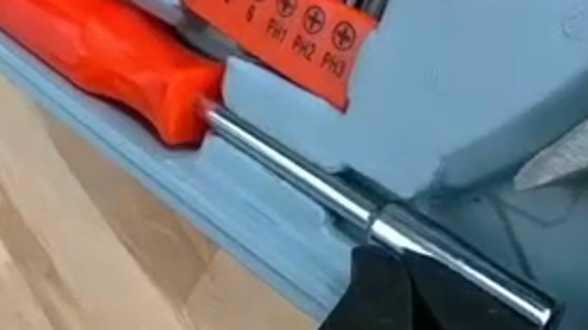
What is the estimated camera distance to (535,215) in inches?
4.13

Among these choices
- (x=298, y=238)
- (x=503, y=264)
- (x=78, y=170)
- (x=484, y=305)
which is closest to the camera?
(x=484, y=305)

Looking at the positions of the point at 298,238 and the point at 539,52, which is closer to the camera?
the point at 539,52

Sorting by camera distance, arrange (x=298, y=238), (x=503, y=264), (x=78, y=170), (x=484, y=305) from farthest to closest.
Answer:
(x=78, y=170) > (x=298, y=238) > (x=503, y=264) > (x=484, y=305)

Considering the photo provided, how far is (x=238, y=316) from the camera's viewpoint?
16.7 cm

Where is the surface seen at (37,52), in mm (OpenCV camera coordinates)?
(-62, -27, 174)

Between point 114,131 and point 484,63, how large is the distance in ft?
0.281

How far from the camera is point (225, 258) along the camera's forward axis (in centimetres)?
16.9

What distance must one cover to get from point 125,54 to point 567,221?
0.321ft

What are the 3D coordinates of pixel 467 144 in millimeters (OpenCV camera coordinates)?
(27, -3, 107)

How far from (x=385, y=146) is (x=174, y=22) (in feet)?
0.207

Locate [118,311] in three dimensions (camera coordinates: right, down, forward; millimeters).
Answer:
(-48, 41, 196)

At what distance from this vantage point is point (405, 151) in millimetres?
114

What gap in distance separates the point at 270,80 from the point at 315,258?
3.5cm

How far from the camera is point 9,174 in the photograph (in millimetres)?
231

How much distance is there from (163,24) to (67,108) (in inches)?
1.21

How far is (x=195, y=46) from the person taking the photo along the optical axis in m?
0.155

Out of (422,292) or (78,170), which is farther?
(78,170)

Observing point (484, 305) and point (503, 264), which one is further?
point (503, 264)

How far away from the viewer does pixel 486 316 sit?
8.0 centimetres

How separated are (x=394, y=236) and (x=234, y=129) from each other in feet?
0.138

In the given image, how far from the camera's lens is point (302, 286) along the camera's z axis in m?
0.126

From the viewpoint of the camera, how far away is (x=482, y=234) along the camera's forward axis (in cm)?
11.1
